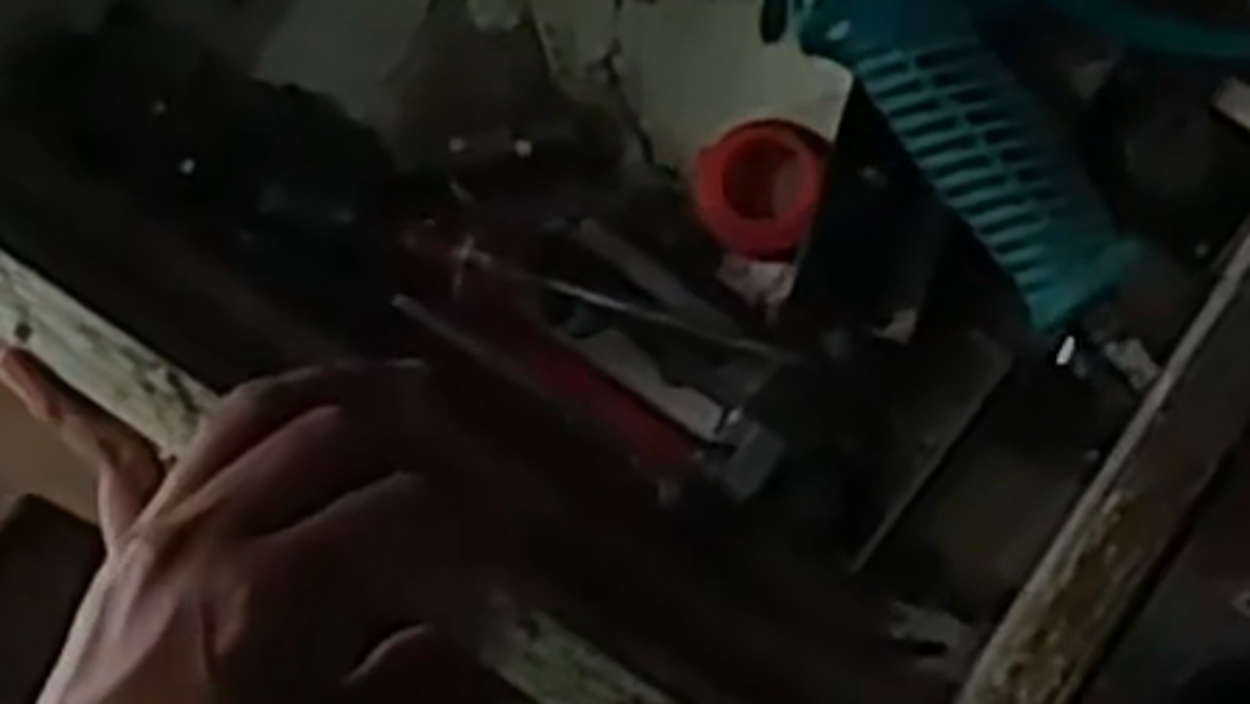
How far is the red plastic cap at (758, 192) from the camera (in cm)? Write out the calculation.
Edge pixels: (758, 119), (758, 265)
Actual size ≈ 4.1 cm
Size in pixels = 265 - 119 = 146 px
Focal length ≈ 1850 px
Depth = focal length * actual size / size in pixels = 1850 * 4.1 / 146 = 52.0 cm
